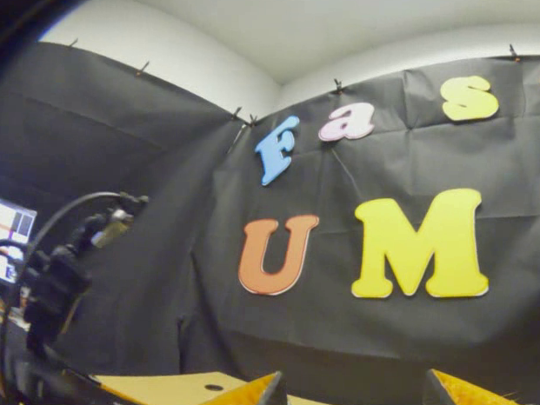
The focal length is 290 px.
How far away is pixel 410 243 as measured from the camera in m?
0.65

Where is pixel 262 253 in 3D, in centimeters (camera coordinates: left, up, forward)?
(3.2, -21.2, 102.9)

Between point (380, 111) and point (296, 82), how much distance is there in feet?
6.32

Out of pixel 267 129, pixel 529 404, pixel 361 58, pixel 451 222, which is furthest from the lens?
pixel 361 58

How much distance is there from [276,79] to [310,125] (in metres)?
1.81

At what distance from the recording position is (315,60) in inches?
93.59

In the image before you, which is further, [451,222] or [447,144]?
[447,144]

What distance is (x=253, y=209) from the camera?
123.3 cm

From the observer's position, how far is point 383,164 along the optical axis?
2.772 ft

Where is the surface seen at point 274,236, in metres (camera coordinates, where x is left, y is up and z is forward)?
(-0.016, -0.143, 1.029)

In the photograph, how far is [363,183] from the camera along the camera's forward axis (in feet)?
2.87

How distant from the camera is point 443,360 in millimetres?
436

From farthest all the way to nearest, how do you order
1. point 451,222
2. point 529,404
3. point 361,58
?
point 361,58 > point 451,222 > point 529,404

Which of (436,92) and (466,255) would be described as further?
(436,92)

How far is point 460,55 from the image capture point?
1.33 metres

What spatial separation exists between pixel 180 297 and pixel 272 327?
23.55 inches

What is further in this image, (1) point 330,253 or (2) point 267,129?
(2) point 267,129

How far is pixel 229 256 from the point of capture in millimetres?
1153

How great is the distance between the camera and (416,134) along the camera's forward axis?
2.680ft

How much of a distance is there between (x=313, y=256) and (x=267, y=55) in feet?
8.05

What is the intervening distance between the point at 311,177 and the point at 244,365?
32.28 inches

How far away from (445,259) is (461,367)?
1.019 ft

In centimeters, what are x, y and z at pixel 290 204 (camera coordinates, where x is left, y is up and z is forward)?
(-8.0, -1.0, 106.8)
